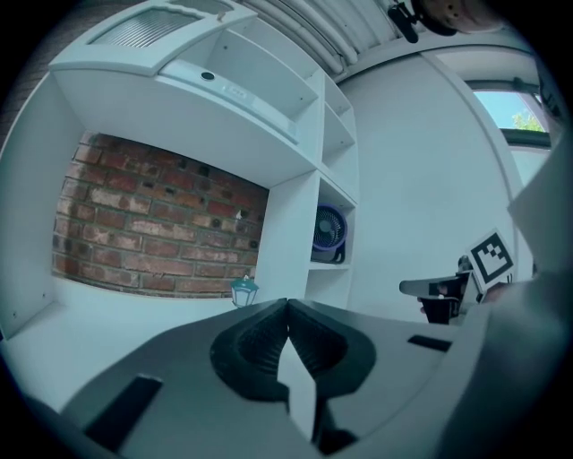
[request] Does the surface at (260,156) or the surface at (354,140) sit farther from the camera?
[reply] My answer is the surface at (354,140).
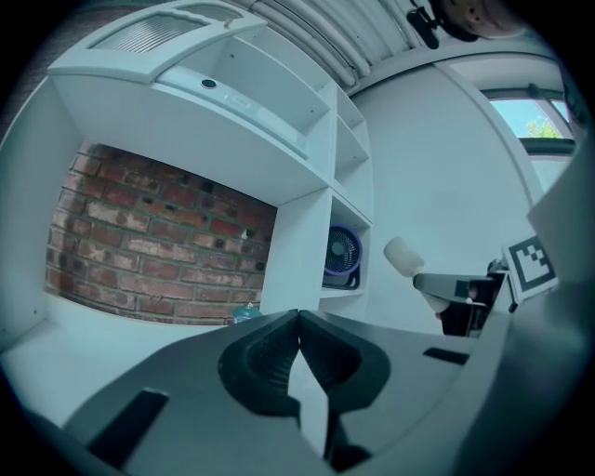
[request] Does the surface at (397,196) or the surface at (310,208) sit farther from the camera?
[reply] My answer is the surface at (397,196).
